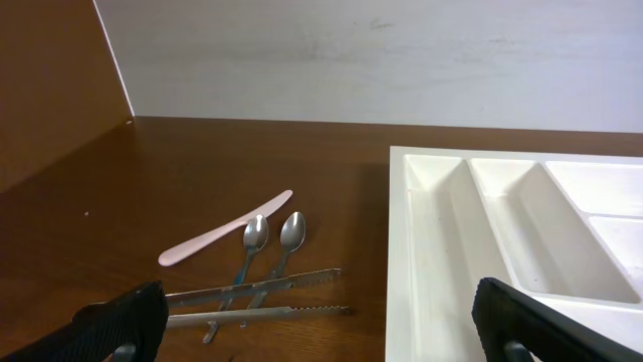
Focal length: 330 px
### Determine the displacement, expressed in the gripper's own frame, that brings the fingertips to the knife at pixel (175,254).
The gripper should go 15.6 cm left, 14.9 cm down and 20.4 cm forward.

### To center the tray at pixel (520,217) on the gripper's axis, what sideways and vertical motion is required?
In the tool frame, pointing the fingers straight at the tray at pixel (520,217) calls for a shift of 23.2 cm right and 13.2 cm down.

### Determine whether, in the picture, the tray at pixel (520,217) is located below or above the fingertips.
In the picture, the tray at pixel (520,217) is above the fingertips.

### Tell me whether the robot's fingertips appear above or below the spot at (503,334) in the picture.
In the picture, the robot's fingertips are above the spot at (503,334).

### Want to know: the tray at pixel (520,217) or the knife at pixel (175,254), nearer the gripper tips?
My pick is the knife.

